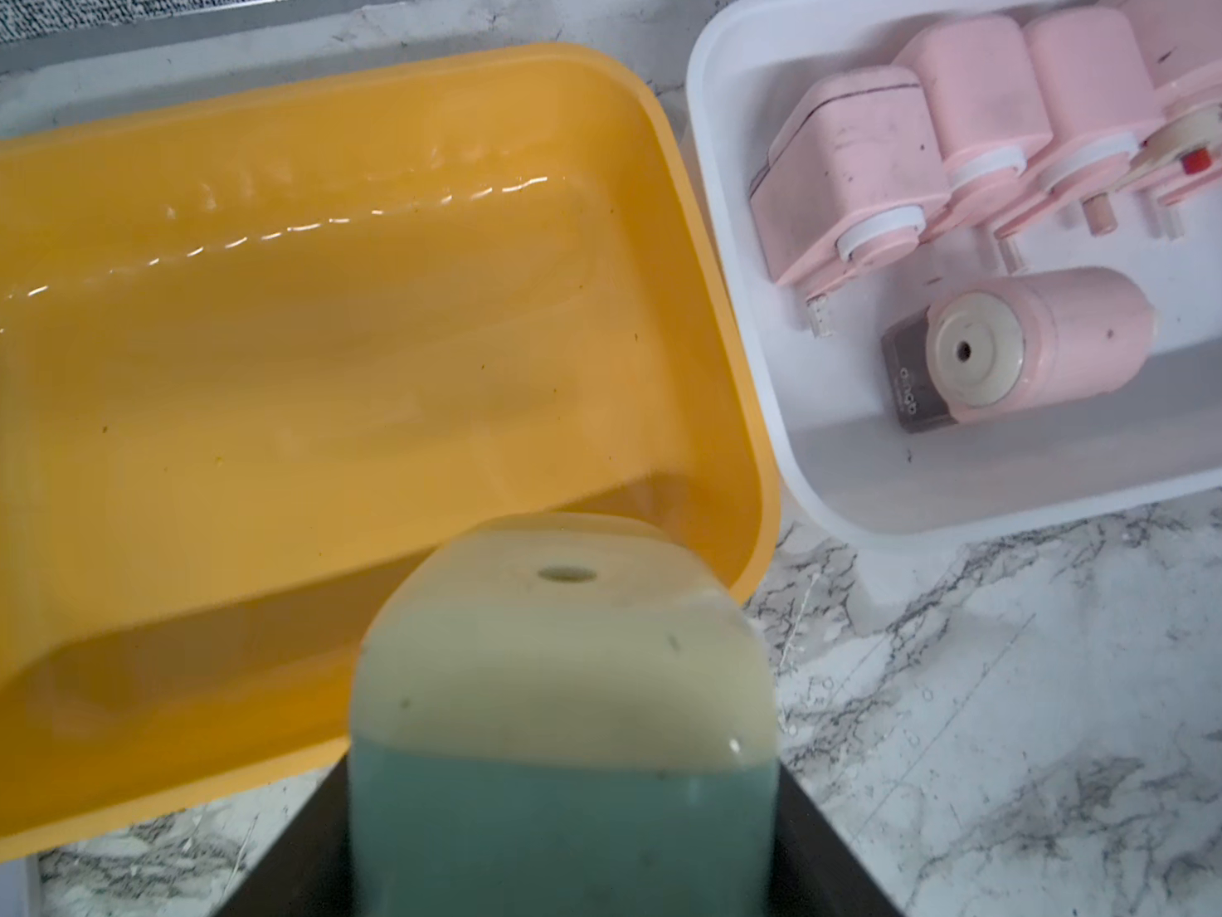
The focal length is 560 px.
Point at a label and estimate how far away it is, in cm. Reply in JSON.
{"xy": [920, 403], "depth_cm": 28.8}
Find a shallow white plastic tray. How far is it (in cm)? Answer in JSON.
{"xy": [1190, 400], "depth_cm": 31.5}
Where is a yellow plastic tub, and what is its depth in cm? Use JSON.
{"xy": [190, 355], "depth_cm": 27.9}
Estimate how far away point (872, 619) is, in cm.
28.7
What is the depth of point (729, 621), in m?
0.068
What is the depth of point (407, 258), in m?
0.293
